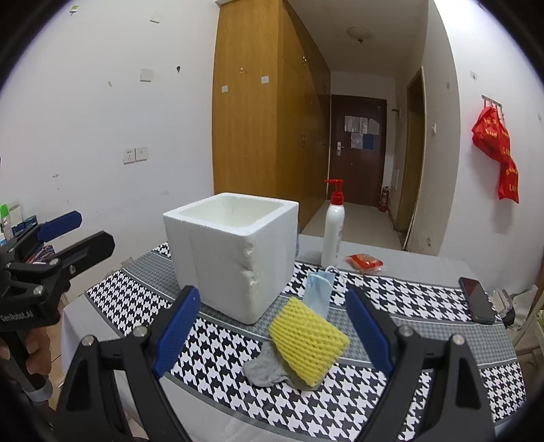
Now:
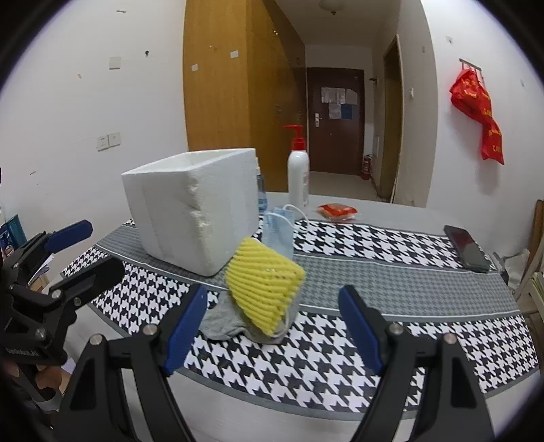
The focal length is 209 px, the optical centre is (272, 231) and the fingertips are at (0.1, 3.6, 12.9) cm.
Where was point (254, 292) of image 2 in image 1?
[302, 351]
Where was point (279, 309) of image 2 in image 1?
[324, 368]
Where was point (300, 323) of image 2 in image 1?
[332, 373]
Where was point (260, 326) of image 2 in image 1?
[304, 378]
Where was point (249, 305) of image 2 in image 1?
[295, 360]
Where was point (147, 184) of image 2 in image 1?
[196, 236]
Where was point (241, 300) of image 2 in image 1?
[287, 355]
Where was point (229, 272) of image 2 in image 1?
[275, 328]
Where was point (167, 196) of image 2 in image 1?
[218, 252]
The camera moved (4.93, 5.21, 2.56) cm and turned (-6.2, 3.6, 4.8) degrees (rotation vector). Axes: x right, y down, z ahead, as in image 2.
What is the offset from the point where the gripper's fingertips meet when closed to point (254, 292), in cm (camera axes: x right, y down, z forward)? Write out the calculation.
Same point in image 1: (302, 351)
Lens distortion: too large to triangulate
Depth ≈ 20.3 cm
Right of the camera ≈ -1.8 cm
Down from the camera ≈ 6.1 cm
Offset = (right, down, depth) - fingertips = (-1.8, 6.1, 20.3) - (0.1, 3.6, 12.9) = (-1.9, 2.5, 7.4) cm
Would the fingertips close on that exact spot? no
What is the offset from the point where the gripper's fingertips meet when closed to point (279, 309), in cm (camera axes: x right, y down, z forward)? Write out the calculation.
Same point in image 1: (324, 368)
Lens distortion: too large to triangulate
Depth ≈ 18.1 cm
Right of the camera ≈ 0.6 cm
Down from the camera ≈ 7.1 cm
Offset = (right, down, depth) - fingertips = (0.6, 7.1, 18.1) - (0.1, 3.6, 12.9) = (0.5, 3.5, 5.2) cm
Would the fingertips close on that exact spot? no
